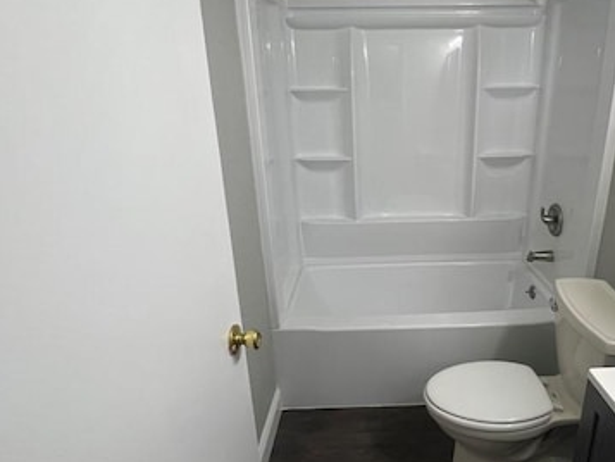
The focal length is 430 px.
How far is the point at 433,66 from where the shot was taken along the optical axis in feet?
7.70

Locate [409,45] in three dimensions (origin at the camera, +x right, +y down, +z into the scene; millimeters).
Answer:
(581, -1018, 2332)

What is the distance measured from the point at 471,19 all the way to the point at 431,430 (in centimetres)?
207

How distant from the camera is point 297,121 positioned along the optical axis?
2.57 m

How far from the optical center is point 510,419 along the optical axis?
4.22ft

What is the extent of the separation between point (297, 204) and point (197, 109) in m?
1.90

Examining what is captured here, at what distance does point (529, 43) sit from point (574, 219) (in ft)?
3.46

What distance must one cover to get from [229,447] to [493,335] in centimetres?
137

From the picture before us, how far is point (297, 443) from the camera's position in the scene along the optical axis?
6.24 feet

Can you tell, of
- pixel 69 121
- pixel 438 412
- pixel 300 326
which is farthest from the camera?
pixel 300 326

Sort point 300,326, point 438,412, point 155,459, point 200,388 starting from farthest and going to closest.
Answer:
1. point 300,326
2. point 438,412
3. point 200,388
4. point 155,459

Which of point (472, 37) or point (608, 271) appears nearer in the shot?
point (608, 271)

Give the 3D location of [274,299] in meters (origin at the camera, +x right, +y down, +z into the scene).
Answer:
(-0.12, 0.31, 2.01)

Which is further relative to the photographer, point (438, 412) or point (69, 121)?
point (438, 412)

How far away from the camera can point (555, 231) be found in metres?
2.04

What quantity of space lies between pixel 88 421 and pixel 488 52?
2455 mm

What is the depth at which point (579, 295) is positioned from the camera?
1.34 metres

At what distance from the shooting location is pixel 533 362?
1.87 meters

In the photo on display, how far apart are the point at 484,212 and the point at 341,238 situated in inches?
35.9

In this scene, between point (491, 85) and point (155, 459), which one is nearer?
point (155, 459)

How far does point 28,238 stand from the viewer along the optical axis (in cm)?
47

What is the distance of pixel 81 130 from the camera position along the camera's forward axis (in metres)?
0.54

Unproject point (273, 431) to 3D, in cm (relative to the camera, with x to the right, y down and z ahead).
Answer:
(-12, 87, 193)
